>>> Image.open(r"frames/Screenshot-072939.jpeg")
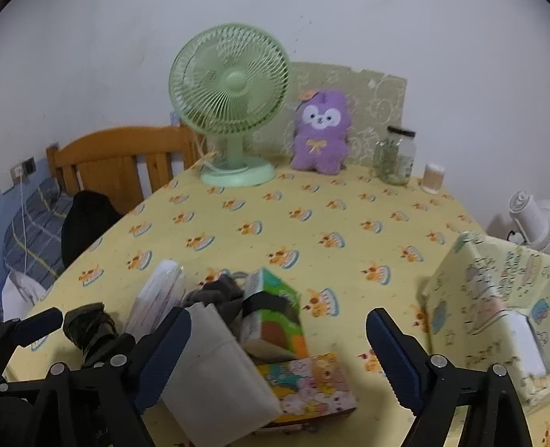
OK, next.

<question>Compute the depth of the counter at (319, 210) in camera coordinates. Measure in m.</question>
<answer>0.400</answer>
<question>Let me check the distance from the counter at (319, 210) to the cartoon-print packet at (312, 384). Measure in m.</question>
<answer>0.298</answer>
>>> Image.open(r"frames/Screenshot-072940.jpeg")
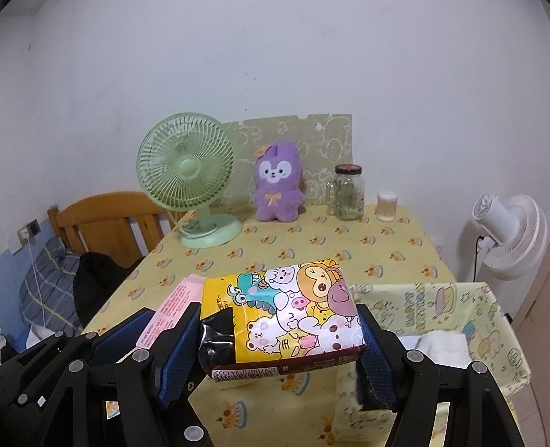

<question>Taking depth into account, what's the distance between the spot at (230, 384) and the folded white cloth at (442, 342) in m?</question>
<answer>0.270</answer>
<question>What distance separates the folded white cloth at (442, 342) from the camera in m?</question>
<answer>0.213</answer>
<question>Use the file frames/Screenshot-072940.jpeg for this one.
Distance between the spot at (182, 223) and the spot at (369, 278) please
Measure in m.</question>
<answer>0.579</answer>
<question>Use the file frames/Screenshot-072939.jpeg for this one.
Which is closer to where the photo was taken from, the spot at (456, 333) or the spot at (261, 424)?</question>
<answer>spot at (261, 424)</answer>
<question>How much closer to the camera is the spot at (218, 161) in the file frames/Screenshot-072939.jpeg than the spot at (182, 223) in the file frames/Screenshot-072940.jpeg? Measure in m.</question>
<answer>0.194</answer>
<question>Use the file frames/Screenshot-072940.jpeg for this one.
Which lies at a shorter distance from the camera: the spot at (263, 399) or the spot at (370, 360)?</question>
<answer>spot at (370, 360)</answer>
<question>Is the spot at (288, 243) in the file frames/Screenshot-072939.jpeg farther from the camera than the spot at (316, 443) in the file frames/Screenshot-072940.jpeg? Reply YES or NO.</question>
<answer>YES</answer>
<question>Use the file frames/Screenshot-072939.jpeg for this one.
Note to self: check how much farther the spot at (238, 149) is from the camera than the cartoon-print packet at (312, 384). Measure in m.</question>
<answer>0.374</answer>
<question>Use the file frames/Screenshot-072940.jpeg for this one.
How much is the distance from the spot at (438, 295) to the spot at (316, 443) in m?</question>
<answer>0.218</answer>
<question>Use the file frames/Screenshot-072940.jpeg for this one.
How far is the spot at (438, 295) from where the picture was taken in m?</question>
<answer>0.230</answer>
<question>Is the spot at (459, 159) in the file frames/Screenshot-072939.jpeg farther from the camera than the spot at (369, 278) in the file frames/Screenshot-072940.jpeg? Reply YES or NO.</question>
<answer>YES</answer>
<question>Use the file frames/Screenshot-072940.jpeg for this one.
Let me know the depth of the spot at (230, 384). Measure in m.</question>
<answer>0.249</answer>
